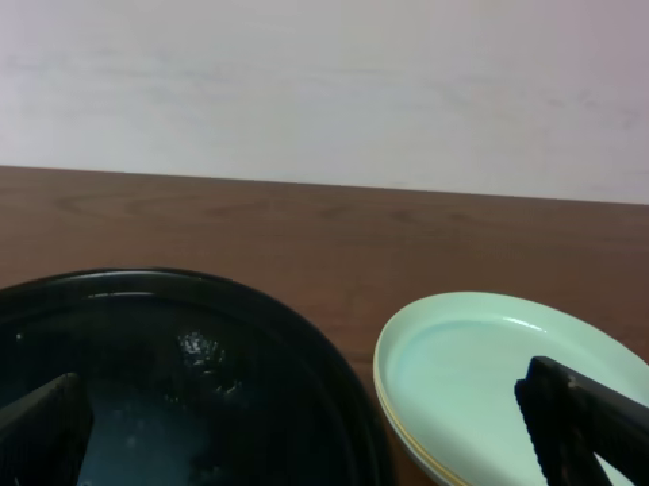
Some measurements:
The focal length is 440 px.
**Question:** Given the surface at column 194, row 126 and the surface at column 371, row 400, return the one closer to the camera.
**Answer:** The surface at column 371, row 400 is in front.

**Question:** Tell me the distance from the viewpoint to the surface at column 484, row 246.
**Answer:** Depth: 506 millimeters.

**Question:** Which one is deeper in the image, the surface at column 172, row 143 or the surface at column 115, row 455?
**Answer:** The farther one is the surface at column 172, row 143.

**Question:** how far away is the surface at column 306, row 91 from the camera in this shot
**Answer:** Close to 562 millimeters.

